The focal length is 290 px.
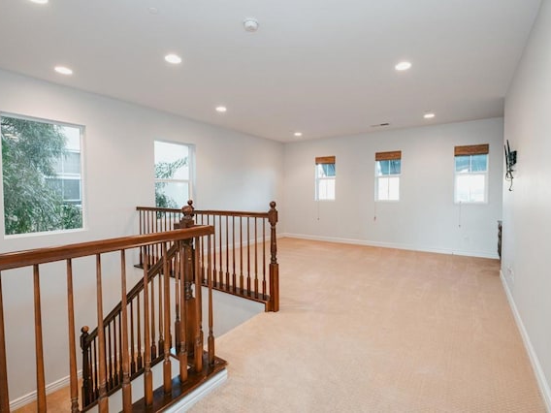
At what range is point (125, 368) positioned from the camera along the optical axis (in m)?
1.45

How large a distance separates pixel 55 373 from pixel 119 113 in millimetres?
3587

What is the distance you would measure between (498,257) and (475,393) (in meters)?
4.34

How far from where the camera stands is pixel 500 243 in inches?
180

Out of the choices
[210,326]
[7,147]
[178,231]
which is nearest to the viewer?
[178,231]

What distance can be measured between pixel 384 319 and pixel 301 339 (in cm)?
94

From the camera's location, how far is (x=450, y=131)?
553cm

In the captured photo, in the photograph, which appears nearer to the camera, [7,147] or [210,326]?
[210,326]

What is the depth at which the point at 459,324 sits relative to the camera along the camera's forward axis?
2702mm

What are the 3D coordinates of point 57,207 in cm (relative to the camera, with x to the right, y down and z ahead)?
(-283, 2, 380)

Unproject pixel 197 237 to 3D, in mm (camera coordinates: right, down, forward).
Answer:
(-495, 194, 1843)

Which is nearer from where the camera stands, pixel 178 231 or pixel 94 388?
pixel 178 231

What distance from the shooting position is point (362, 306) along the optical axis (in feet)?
10.3

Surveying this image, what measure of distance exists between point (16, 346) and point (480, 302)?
530 centimetres

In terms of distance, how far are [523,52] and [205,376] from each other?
156 inches

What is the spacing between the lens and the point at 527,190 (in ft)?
8.12

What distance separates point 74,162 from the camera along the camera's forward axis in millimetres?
3967

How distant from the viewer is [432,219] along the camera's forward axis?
5.78m

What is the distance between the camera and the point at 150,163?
15.6 feet

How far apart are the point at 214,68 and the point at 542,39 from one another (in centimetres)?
289

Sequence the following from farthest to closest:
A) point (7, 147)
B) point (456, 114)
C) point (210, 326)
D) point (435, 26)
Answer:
point (456, 114)
point (7, 147)
point (435, 26)
point (210, 326)

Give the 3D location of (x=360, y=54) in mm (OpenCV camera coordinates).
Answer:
(850, -1516, 2857)

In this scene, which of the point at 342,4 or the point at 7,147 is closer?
the point at 342,4
